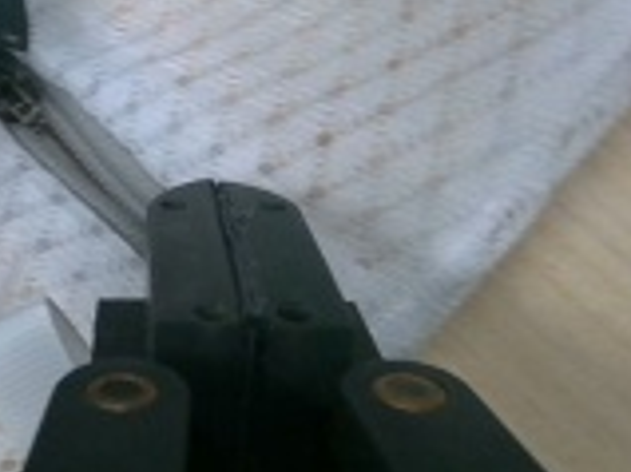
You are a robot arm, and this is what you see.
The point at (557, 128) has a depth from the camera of 4.2 in.
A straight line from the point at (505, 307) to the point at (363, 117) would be 1.1 in long.
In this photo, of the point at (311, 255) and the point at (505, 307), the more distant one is the point at (505, 307).
